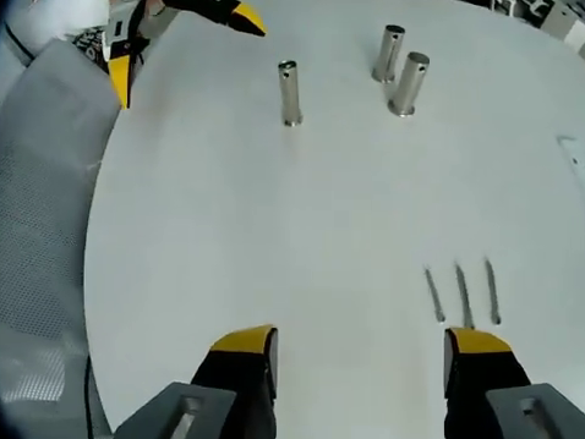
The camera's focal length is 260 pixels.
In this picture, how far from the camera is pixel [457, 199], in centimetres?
18.0 centimetres
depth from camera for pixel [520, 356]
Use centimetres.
12.5 centimetres
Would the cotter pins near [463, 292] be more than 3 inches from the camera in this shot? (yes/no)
yes
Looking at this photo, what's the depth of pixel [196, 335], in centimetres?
16.4 centimetres
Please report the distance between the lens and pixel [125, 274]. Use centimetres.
18.5 centimetres
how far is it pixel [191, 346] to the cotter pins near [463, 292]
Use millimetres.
199 millimetres
